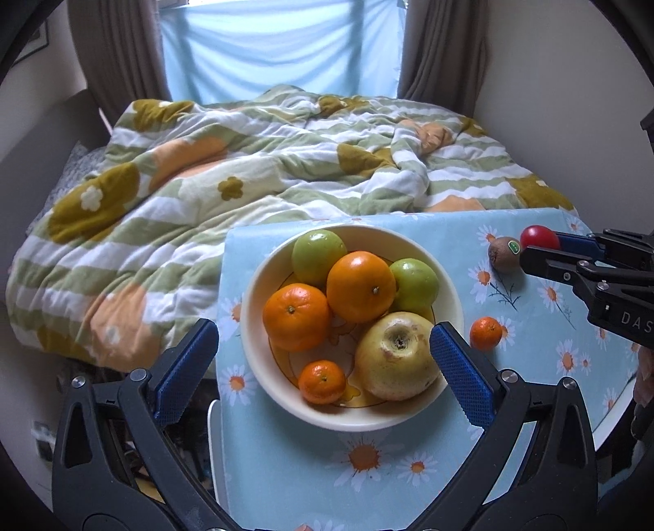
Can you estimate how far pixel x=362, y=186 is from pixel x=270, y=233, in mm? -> Just about 386 millimetres.
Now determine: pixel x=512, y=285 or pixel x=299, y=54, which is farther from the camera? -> Pixel x=299, y=54 is the more distant one.
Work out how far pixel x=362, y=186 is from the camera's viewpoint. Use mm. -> It's about 630 millimetres away.
